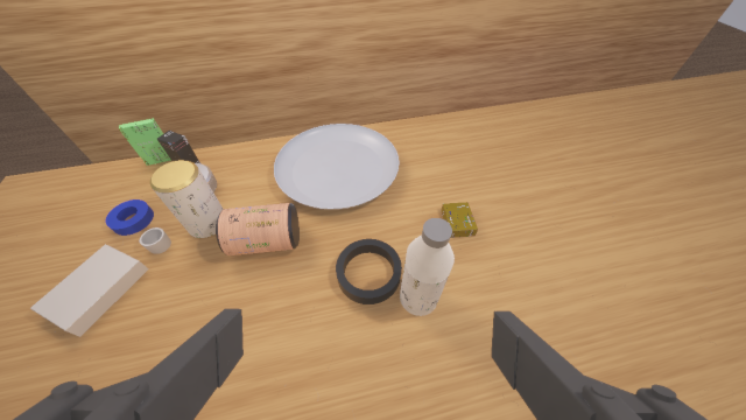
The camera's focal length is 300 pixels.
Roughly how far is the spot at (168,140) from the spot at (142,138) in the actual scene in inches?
2.8
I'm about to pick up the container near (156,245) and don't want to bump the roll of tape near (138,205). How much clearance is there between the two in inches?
1.5
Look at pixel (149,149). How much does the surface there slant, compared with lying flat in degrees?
90
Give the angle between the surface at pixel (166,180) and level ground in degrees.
0
